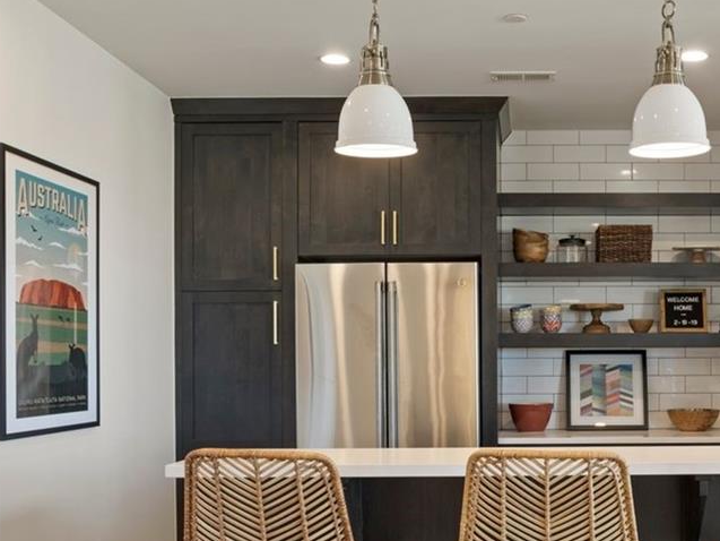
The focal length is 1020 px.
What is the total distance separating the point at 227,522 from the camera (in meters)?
2.28

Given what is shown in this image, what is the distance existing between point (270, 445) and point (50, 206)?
1632 millimetres

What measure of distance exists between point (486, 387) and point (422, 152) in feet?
3.86

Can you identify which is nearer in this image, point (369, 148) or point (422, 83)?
point (369, 148)

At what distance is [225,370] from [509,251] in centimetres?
163

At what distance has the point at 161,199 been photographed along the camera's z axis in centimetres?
507

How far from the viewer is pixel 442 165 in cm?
499

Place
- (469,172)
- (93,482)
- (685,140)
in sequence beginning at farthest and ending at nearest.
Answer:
(469,172)
(93,482)
(685,140)

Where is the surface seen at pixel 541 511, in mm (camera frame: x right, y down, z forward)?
(385, 511, 2102)

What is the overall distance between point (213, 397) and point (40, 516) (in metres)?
1.43

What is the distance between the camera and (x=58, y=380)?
393cm

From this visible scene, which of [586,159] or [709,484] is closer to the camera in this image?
[709,484]

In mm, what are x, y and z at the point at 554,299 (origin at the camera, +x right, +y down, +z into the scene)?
(1070, 155, 5519)

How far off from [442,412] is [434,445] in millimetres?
174

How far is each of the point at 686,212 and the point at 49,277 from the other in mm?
3263

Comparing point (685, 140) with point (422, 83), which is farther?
point (422, 83)

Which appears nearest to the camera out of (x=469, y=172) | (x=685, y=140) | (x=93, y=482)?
(x=685, y=140)

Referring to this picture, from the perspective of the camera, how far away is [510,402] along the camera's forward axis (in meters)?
5.45

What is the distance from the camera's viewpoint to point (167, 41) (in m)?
4.33

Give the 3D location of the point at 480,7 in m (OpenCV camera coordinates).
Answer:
(0.45, -0.93, 3.74)

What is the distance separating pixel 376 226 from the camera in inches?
197

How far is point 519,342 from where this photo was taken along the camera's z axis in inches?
203

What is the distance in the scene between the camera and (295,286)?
5050mm
